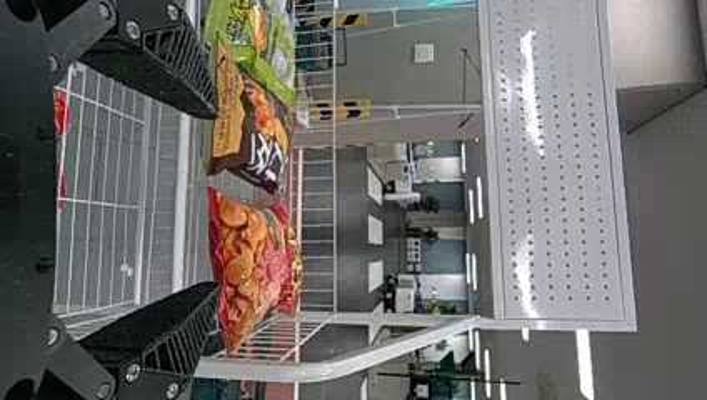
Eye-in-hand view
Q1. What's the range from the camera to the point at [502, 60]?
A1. 0.58 m.

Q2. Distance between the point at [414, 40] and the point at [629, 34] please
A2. 1.22 m.

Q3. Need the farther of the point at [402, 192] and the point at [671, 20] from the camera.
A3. The point at [402, 192].

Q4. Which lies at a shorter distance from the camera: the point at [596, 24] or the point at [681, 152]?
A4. The point at [596, 24].

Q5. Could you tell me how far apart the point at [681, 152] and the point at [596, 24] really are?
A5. 2.21 m.

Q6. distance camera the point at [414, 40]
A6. 2.32 m.

